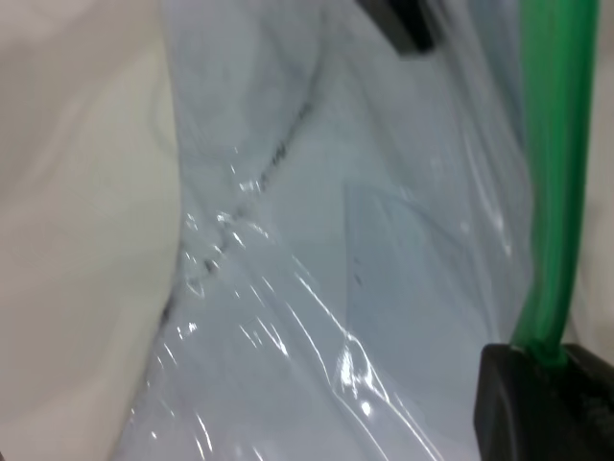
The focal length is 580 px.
Depth-wise, of the spot at [503, 357] and the spot at [311, 22], the nearer is the spot at [503, 357].
From where the picture was taken, the spot at [573, 359] is about 12 centimeters away.
In the comparison between the spot at [30, 103] and the spot at [155, 388], the closer to the camera is the spot at [155, 388].
The spot at [163, 296] is at a depth of 31 centimeters.
In this image, the depth of the spot at [27, 191] is roughly 36 centimeters.
